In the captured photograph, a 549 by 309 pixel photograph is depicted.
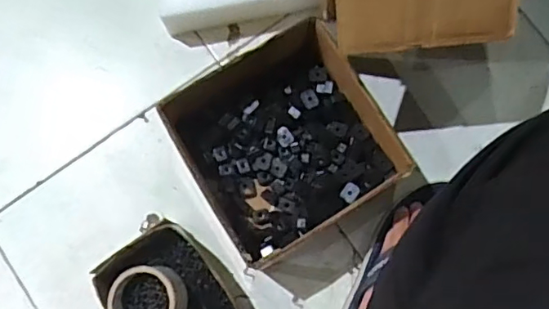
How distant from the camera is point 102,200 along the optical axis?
79.7 centimetres

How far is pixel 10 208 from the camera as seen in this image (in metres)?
0.793

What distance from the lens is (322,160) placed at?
0.753m

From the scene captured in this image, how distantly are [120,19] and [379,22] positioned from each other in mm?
405

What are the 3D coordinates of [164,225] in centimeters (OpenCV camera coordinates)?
(-14.1, 9.1, 72.8)

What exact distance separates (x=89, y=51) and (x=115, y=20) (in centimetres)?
5.9

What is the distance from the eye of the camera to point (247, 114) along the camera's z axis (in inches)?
29.71

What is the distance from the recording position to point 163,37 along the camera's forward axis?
822 mm

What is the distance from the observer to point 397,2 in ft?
1.990

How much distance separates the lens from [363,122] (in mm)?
755

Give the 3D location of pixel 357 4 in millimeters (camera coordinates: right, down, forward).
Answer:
(89, -161, 609)

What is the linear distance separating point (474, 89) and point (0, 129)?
0.675 meters

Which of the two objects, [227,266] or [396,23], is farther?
[227,266]

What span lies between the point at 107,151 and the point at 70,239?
0.133 meters

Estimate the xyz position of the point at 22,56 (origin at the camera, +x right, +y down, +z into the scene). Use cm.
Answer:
(-36.8, -14.2, 82.6)

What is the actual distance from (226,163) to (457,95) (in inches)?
13.33

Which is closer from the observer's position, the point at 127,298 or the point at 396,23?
the point at 396,23

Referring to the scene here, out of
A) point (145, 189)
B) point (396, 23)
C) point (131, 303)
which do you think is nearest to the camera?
point (396, 23)

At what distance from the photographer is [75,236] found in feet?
2.599

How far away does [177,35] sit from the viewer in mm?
823

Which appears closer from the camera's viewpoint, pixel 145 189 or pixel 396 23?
pixel 396 23

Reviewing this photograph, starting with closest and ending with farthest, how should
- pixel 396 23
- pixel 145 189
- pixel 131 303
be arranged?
pixel 396 23, pixel 131 303, pixel 145 189

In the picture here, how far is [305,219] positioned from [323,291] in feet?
0.372
